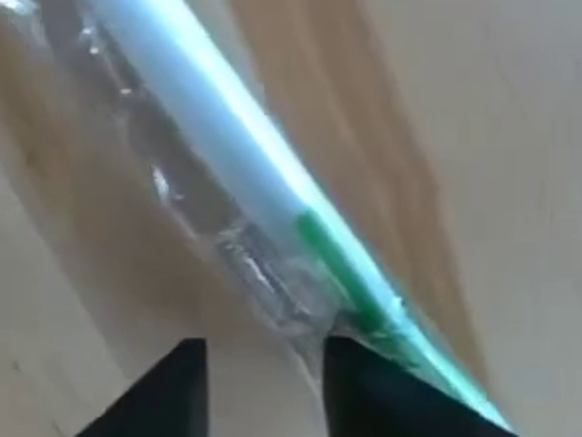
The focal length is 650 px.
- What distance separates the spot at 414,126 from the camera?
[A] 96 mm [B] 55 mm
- [A] 96 mm
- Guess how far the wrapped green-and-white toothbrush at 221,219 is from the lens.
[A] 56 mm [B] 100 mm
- [B] 100 mm
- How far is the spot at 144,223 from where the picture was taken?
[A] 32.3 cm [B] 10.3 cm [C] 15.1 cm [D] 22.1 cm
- [B] 10.3 cm
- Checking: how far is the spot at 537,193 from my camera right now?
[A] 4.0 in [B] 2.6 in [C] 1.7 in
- [A] 4.0 in
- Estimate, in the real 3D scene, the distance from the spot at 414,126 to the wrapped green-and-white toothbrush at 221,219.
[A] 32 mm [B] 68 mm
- [A] 32 mm
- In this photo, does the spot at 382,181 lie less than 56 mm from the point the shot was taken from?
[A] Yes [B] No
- [B] No
